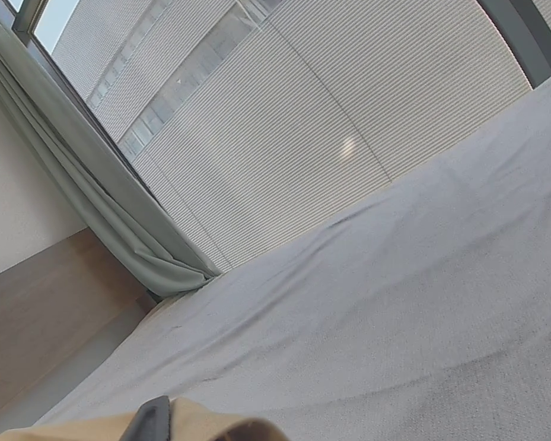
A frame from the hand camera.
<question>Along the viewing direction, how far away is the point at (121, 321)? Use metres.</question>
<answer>1.078 m</answer>
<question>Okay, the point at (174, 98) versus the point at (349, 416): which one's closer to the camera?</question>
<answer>The point at (349, 416)</answer>
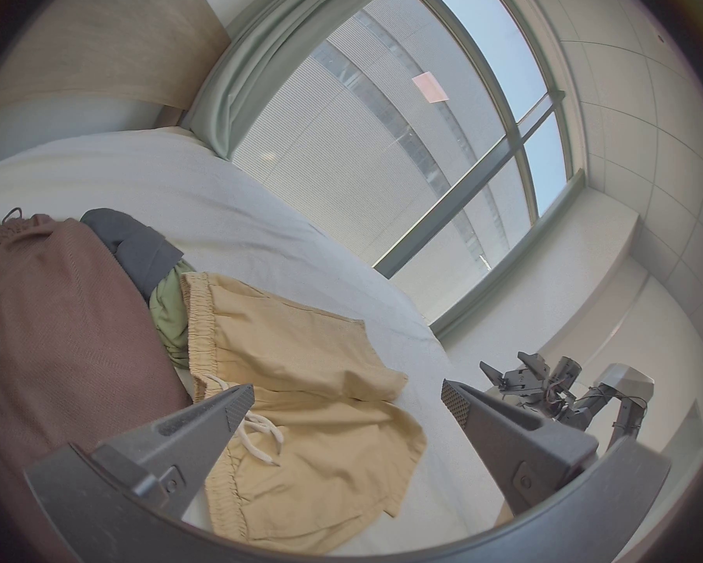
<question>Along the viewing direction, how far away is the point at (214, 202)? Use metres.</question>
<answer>0.447 m</answer>
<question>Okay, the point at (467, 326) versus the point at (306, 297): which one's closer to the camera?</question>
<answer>The point at (306, 297)</answer>
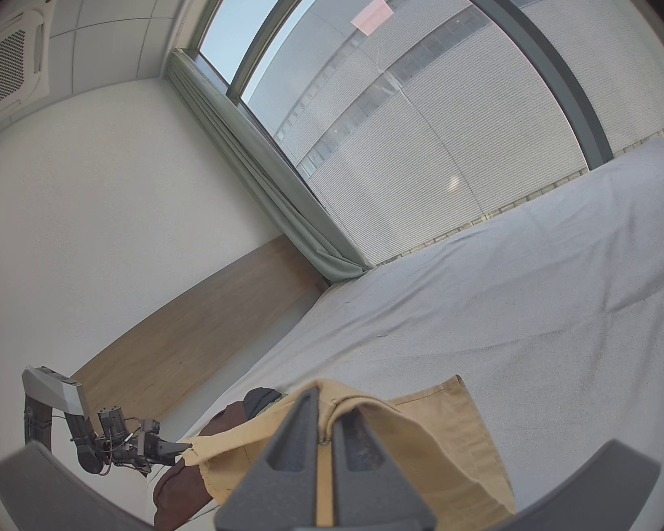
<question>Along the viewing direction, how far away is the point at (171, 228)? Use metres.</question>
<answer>0.958 m</answer>
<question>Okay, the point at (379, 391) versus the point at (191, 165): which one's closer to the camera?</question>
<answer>The point at (379, 391)</answer>
